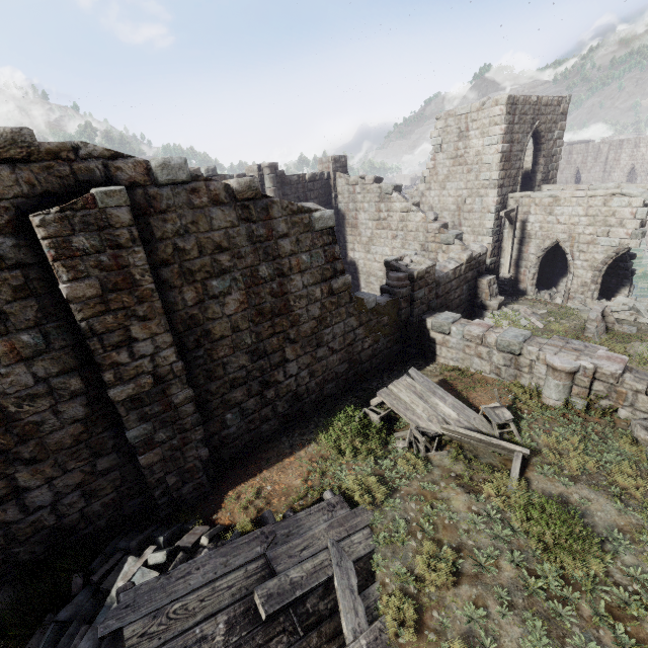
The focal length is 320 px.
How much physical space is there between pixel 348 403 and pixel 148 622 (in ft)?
23.2

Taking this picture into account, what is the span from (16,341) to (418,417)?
8.45 meters

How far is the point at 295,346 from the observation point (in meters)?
9.00

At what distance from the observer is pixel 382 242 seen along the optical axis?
18.4 meters

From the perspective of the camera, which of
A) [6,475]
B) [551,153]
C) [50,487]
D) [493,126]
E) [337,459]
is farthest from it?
[551,153]

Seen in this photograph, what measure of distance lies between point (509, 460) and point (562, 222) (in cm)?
1402

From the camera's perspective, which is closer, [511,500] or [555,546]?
[555,546]

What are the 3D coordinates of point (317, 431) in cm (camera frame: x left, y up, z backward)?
(19, -307, -922)

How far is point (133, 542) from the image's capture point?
20.7 ft

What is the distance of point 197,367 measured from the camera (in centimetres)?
729

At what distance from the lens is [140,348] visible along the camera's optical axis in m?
6.04

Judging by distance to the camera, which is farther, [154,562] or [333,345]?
[333,345]

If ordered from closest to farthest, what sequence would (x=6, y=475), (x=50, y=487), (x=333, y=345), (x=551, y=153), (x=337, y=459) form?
(x=6, y=475) < (x=50, y=487) < (x=337, y=459) < (x=333, y=345) < (x=551, y=153)

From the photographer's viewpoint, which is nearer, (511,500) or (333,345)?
(511,500)

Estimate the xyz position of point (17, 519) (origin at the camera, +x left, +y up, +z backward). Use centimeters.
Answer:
(553, -354, -585)

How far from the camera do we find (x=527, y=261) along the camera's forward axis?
18.0m

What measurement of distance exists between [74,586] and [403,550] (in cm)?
590

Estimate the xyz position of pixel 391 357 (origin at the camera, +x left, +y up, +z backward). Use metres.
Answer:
(-2.54, -1.28, -12.21)

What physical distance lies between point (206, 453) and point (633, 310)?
58.8 feet

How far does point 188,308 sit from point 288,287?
2529 millimetres

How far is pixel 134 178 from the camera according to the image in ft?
18.5

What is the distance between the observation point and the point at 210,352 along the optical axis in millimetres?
7398

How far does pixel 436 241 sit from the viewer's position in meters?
15.9
